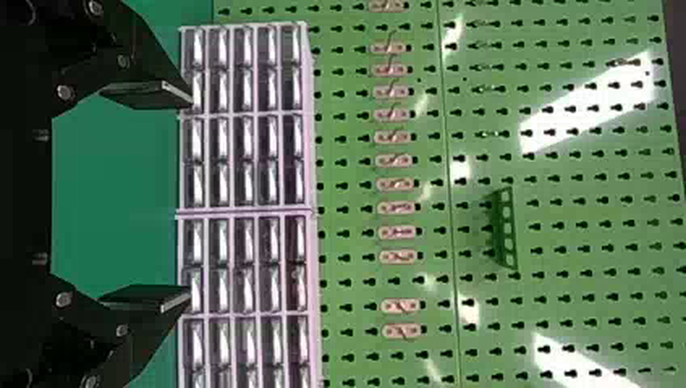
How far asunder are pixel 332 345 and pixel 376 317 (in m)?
0.103

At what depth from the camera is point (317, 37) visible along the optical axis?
0.760 meters

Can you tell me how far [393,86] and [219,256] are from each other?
49.1cm

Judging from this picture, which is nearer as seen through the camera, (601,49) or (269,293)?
(269,293)

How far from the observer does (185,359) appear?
550 mm

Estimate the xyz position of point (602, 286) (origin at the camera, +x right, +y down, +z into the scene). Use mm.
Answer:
(526, 183, 705)

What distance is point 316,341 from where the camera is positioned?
23.06 inches

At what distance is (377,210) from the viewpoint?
28.47 inches

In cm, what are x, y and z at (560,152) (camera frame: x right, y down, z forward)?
(45.6, -9.4, 73.2)

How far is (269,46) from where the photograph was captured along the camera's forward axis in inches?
23.34

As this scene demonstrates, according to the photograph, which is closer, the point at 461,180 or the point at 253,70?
the point at 253,70

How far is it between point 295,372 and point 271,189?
0.294 meters

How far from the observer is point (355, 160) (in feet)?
2.409

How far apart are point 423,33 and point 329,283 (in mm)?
574

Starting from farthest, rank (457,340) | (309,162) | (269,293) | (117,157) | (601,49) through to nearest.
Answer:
1. (601,49)
2. (457,340)
3. (309,162)
4. (269,293)
5. (117,157)

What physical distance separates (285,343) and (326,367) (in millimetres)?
190

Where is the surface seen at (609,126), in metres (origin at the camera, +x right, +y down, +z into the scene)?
(0.564, -0.150, 0.737)

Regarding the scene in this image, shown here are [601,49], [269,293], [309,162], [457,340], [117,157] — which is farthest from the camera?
[601,49]

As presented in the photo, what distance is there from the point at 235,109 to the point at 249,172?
113 millimetres

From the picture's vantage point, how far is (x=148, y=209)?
1.657 ft

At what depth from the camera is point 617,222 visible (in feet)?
2.353

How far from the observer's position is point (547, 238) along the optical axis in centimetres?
71.6

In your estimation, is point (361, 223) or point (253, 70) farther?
point (361, 223)
